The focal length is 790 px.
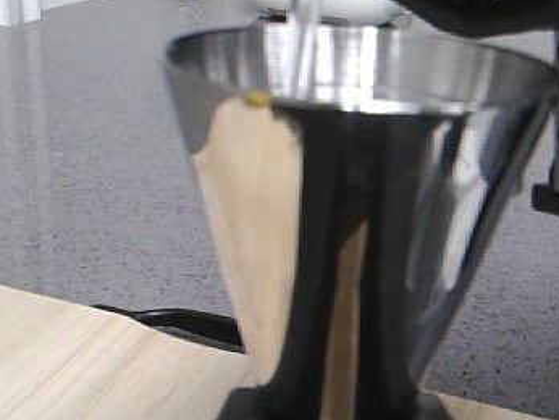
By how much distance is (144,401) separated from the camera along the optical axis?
0.266 m

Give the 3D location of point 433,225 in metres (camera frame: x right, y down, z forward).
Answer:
(0.016, 0.002, 0.080)

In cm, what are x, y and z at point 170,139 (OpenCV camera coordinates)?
(-7.5, -4.9, 56.1)

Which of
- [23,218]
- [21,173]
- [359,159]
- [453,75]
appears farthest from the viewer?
[21,173]

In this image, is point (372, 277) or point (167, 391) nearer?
point (372, 277)

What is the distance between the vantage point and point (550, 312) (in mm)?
369

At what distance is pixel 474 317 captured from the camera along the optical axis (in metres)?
0.362

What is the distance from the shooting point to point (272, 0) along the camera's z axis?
0.945 m

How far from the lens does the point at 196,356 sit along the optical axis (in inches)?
11.46

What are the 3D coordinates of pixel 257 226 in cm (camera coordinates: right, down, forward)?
(-0.2, 0.2, 8.4)

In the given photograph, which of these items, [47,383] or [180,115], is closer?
[180,115]

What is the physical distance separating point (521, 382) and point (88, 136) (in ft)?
1.156

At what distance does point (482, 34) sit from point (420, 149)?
0.083 m

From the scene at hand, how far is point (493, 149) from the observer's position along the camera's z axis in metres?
0.078

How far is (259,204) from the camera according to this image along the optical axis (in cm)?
8.2

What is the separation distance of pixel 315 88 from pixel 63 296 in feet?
0.884

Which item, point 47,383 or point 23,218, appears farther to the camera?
point 23,218

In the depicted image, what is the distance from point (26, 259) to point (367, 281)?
335mm

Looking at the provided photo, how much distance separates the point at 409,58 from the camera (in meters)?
0.116

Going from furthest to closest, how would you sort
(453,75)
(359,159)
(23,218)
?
(23,218)
(453,75)
(359,159)

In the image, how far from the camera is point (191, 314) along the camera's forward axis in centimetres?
33.4

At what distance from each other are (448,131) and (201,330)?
26.6 centimetres
